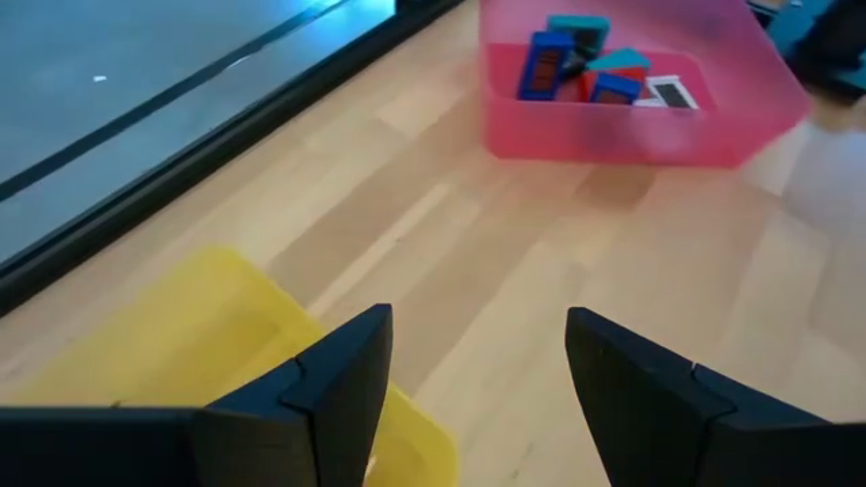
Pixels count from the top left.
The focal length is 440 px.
**Question:** For alignment with the yellow plastic tray at (177, 344), what lateral step should the arm take (centimeters)? A rough figure will do.
**Answer:** Left by 17 centimeters.

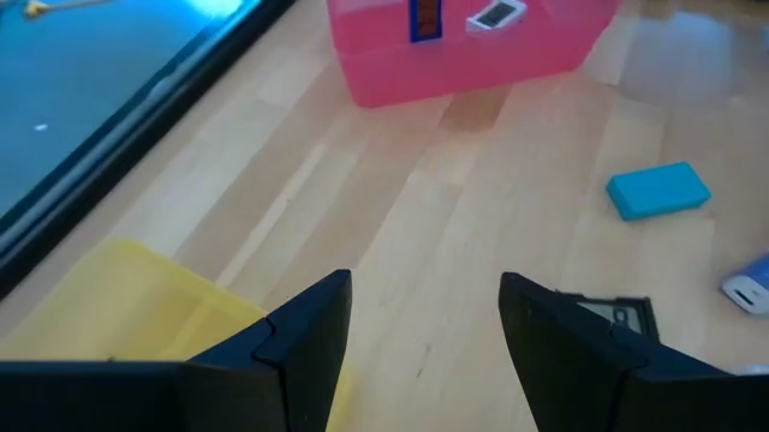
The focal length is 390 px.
**Question:** For alignment with the teal block at (657, 189), what lateral step should the arm take (centimeters)? A rough figure will do.
**Answer:** Right by 20 centimeters.

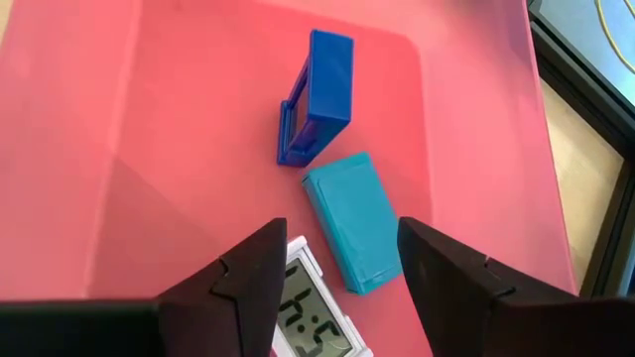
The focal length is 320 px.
**Question:** For alignment with the red tray at (150, 149), what lateral step should the arm take (centimeters)? A rough figure will do.
**Answer:** Left by 9 centimeters.

